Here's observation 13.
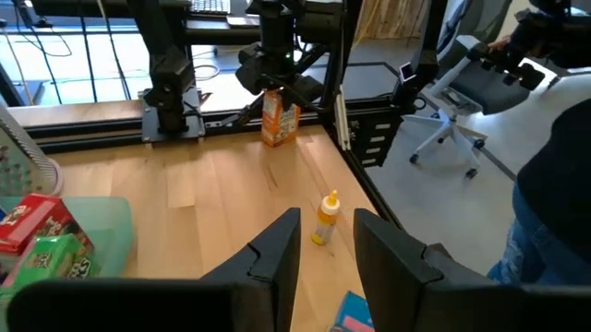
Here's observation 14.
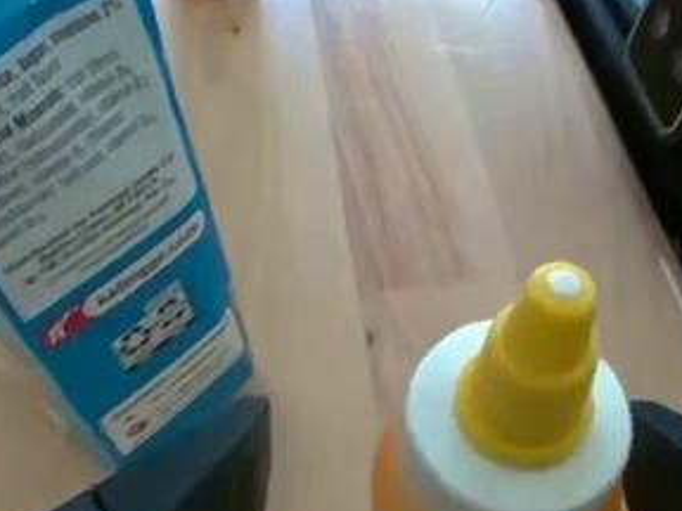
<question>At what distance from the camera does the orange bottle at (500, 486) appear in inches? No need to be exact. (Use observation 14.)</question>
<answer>Maybe 3 inches.</answer>
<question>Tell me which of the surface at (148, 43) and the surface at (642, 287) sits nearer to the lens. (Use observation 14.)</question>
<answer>The surface at (148, 43), by the look of it.</answer>
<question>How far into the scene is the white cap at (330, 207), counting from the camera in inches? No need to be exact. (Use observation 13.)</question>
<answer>It's about 18 inches away.</answer>
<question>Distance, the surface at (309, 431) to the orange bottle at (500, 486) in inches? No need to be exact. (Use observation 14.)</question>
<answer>Around 5 inches.</answer>
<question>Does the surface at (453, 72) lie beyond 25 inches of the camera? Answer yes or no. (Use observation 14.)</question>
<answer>no</answer>
